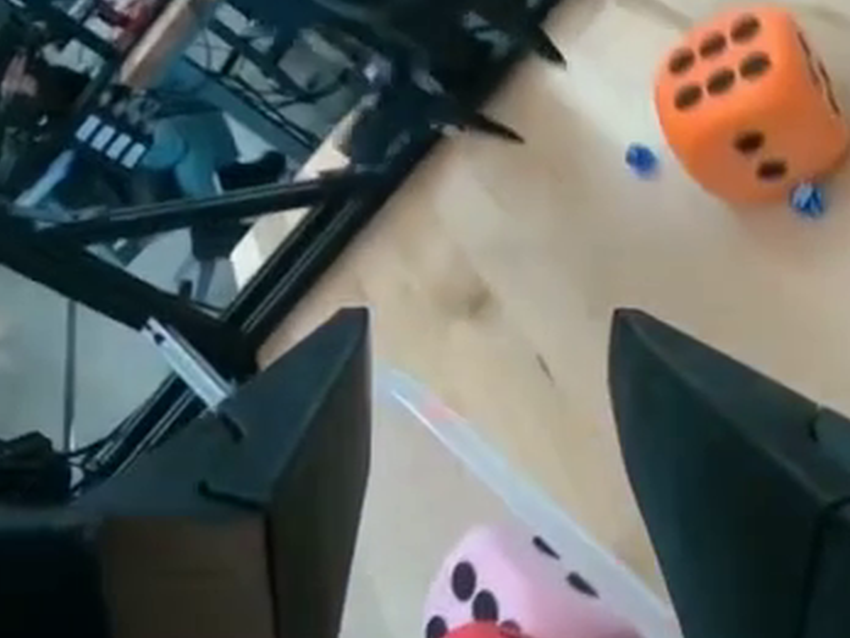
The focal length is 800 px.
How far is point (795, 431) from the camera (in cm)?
7.0
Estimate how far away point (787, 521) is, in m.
0.065
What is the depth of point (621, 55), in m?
0.629
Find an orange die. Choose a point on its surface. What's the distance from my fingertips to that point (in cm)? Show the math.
Where the fingertips would meet: at (503, 344), depth ≈ 10.9 cm
Orange die: at (753, 108), depth ≈ 41.0 cm
Ahead = object depth - fingertip depth = 41.0 - 10.9 = 30.1 cm
Right of the fingertips ≈ 15.9 cm
Down from the fingertips ≈ -7.0 cm
Straight-line distance = sqrt(ahead^2 + right^2 + down^2) = sqrt(30.1^2 + 15.9^2 + (-7.0)^2) = 34.8 cm
